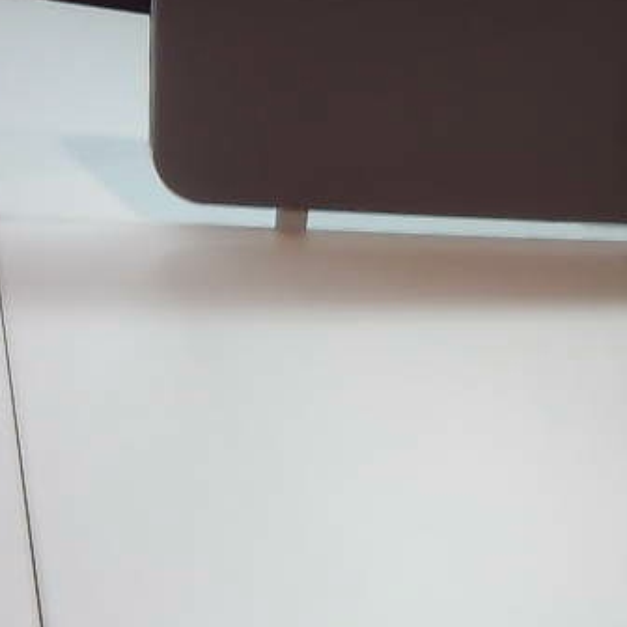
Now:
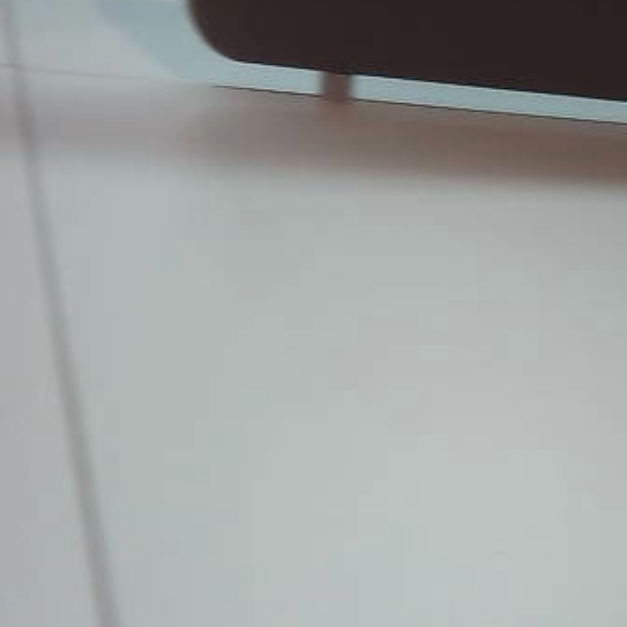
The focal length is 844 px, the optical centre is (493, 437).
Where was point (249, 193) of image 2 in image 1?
[208, 333]
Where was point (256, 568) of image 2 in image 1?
out of view
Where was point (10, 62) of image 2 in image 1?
out of view
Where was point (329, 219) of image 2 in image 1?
[283, 355]
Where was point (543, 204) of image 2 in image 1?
[484, 327]
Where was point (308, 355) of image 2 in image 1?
[261, 493]
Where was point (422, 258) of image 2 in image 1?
[369, 388]
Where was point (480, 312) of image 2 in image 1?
[422, 440]
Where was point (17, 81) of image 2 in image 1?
out of view
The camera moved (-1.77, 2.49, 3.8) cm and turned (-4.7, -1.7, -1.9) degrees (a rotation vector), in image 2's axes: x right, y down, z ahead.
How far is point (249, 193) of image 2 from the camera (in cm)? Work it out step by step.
In image 1: (208, 333)
Lens distortion: small
Without the rotation = (208, 333) rotated by (4.7, 1.7, 1.9) degrees = (237, 254)
Parallax in y = 254 - 193 = 61 px
Pixels from centre = 254 - 437 = -183 px
Depth = (focal length * move down - pixels from centre * move ahead) / parallax = (844 * 2.49 - (-183) * 3.8) / 61 = (2101.56 - (-695.4)) / 61 = 2796.96 / 61 = 45.9 cm
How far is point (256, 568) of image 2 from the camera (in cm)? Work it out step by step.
In image 1: out of view, so can't triangulate
Estimated depth ≈ 26.2 cm
